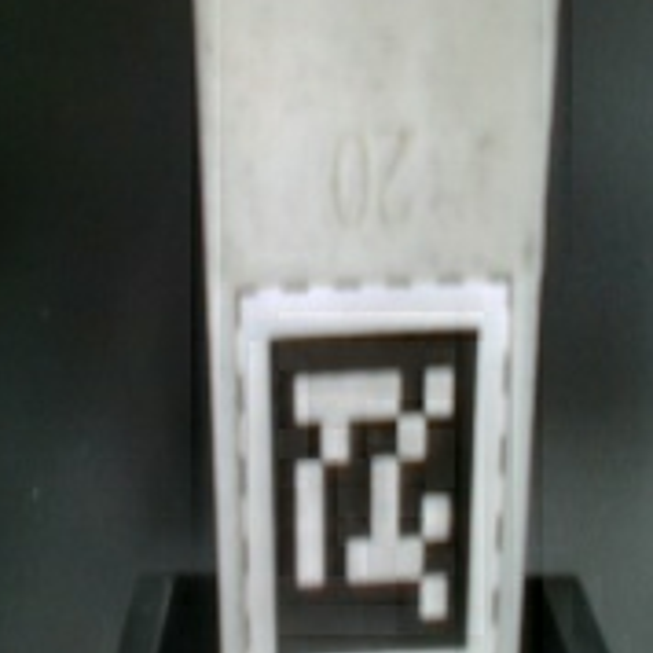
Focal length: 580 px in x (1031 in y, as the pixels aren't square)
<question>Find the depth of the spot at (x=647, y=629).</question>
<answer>About 4.6 inches</answer>
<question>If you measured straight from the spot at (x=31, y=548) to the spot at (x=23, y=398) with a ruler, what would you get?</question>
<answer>About 0.7 inches</answer>
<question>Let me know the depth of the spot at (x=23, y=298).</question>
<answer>About 3.9 inches</answer>
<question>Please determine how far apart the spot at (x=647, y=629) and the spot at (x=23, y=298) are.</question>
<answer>About 4.8 inches</answer>
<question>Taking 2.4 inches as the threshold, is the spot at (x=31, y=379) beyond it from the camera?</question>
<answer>Yes</answer>
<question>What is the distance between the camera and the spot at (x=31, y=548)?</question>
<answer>About 4.2 inches</answer>
